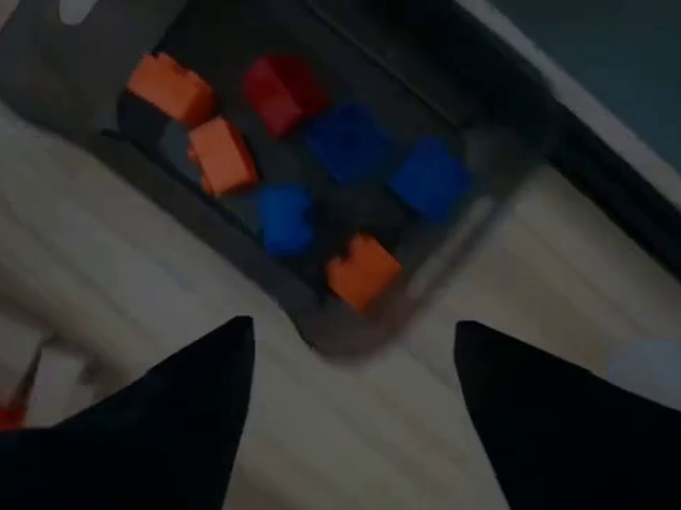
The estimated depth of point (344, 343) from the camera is 19.4 cm.
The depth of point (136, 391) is 6.7 cm.
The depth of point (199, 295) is 26.6 cm.
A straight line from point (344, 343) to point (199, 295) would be 11.2 cm long.
